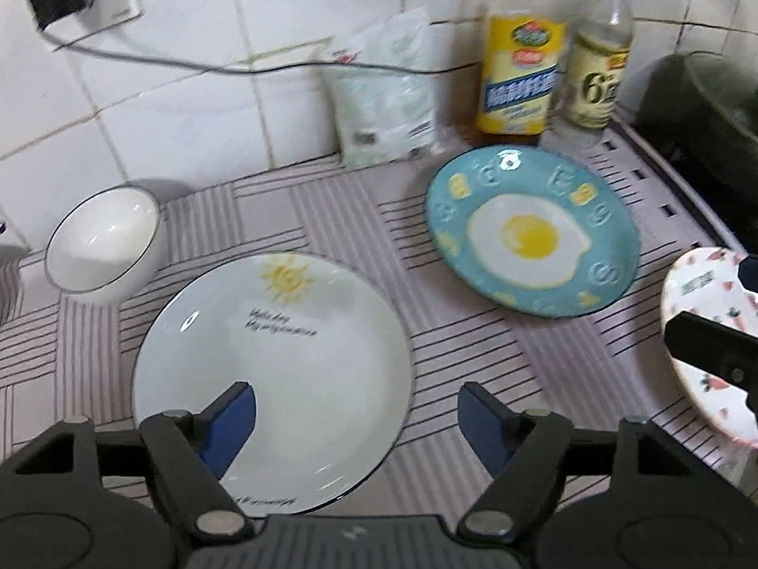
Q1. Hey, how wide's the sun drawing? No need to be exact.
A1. Maybe 4 cm.

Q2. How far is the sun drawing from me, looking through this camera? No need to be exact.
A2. Depth: 36 cm.

